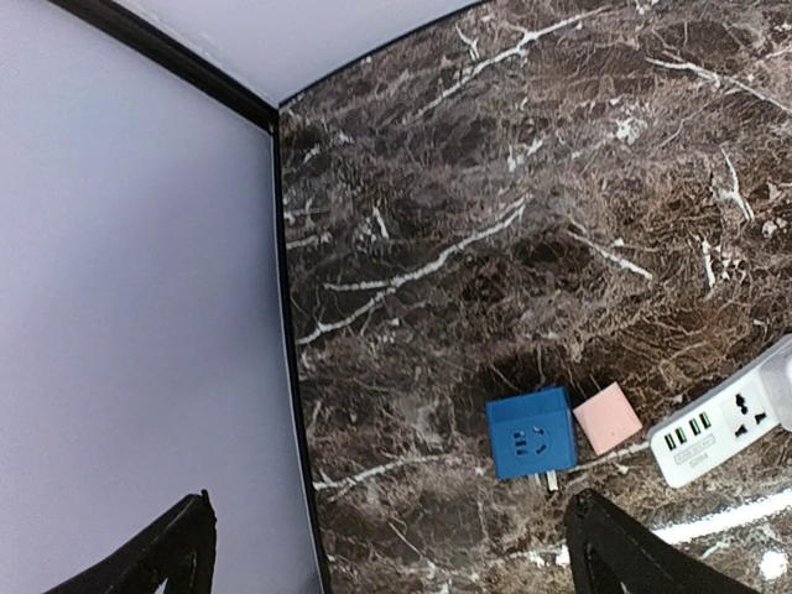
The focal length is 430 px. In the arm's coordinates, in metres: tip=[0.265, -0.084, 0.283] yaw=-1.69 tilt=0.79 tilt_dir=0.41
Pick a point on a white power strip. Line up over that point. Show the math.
White power strip: at (733, 415)
Going straight down, the gripper lands at: (531, 437)
Error right in the picture ≈ 0.156 m
Error up in the picture ≈ -0.001 m
Picture right, in the arm's axes = (cos(yaw), sin(yaw)) = (cos(-1.69), sin(-1.69)) = (-0.119, -0.993)
Picture up, in the arm's axes = (-sin(yaw), cos(yaw)) = (0.993, -0.119)
Move = error right × picture right + error up × picture up = 0.156 × (-0.119, -0.993) + (-0.001) × (0.993, -0.119) = (-0.020, -0.155) m
Goal = tip + move = (0.265, -0.084) + (-0.020, -0.155) = (0.245, -0.239) m
Distance to move = √((-0.020)² + (-0.155)²) = 0.156 m
Lined up already (within 0.02 m)? 0.156 ≥ 0.02, so no
